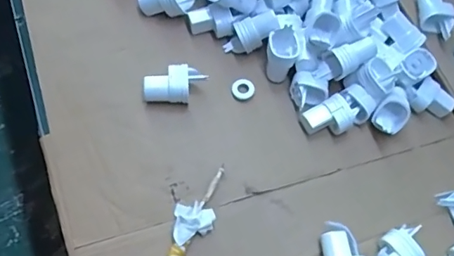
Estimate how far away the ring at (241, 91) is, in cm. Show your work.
Edge pixels: (231, 89), (255, 89)
Physical span ~ 2.5 cm
Span in the image = 255 - 231 = 24 px
Focal length ~ 460 px
Depth = focal length * physical span / span in the image = 460 * 2.5 / 24 = 47.9 cm
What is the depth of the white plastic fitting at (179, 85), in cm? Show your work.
Edge pixels: (145, 76), (206, 79)
Physical span ~ 6.0 cm
Span in the image = sqrt((206 - 145)**2 + (79 - 76)**2) = 61 px
Depth = focal length * physical span / span in the image = 460 * 6.0 / 61 = 45.2 cm
